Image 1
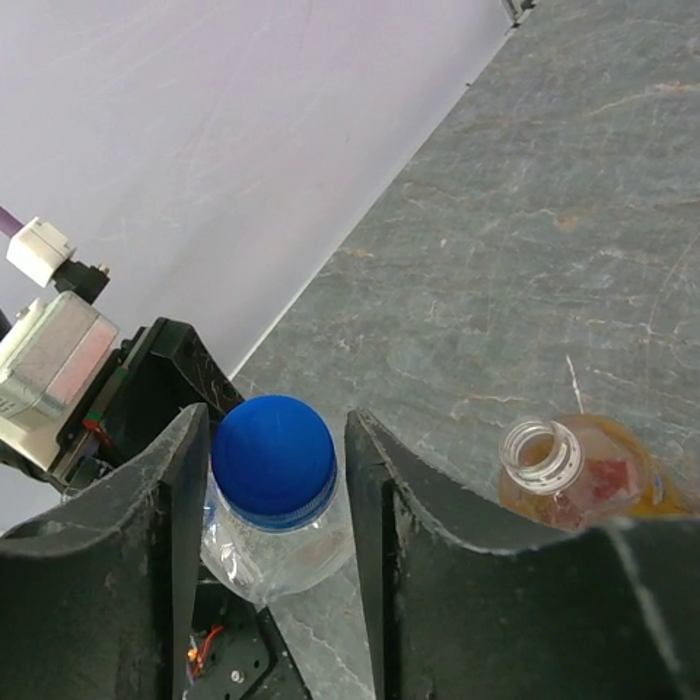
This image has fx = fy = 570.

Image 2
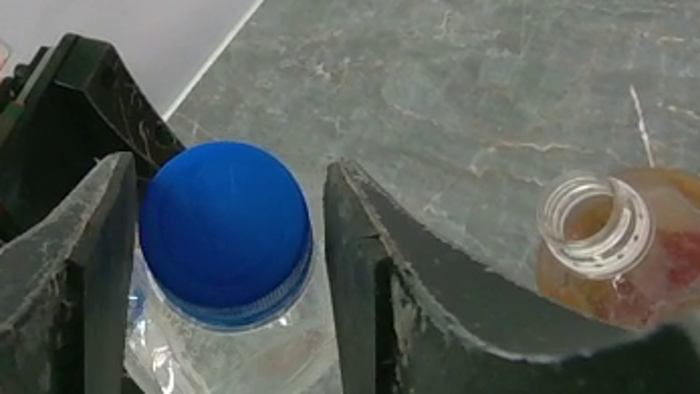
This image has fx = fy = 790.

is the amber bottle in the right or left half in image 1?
Right
